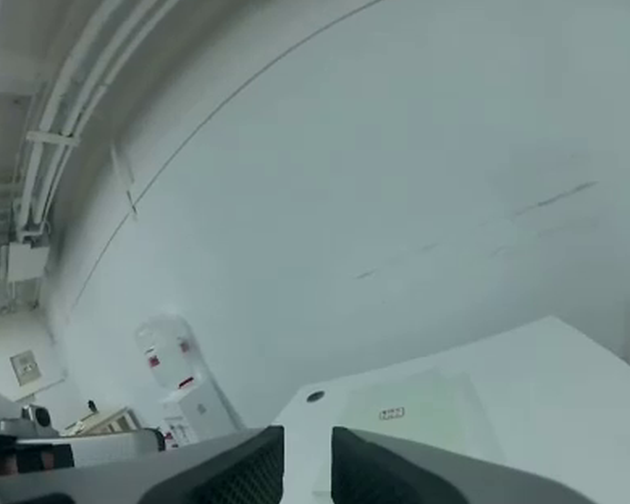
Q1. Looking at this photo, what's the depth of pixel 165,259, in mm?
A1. 1380 millimetres

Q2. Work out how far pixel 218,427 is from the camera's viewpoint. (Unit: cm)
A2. 119.3 centimetres

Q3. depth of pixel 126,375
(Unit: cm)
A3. 180.1 centimetres

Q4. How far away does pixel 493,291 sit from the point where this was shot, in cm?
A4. 76.6 centimetres

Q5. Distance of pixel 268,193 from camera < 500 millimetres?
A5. no

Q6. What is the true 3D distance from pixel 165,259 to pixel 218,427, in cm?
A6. 111.3 centimetres

